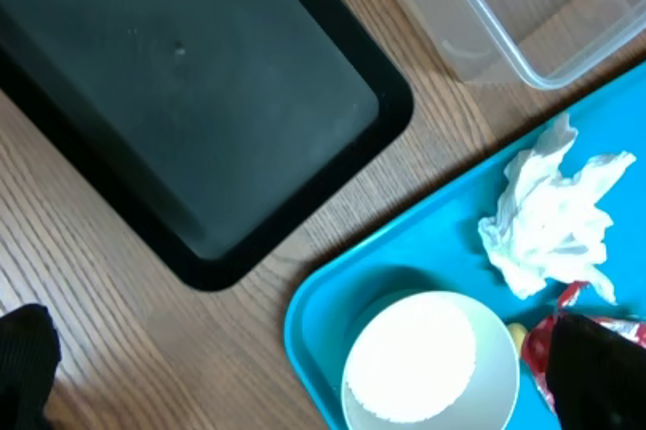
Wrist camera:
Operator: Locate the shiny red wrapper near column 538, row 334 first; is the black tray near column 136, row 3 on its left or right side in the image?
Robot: Left
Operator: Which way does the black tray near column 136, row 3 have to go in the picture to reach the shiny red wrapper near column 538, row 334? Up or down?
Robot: Down
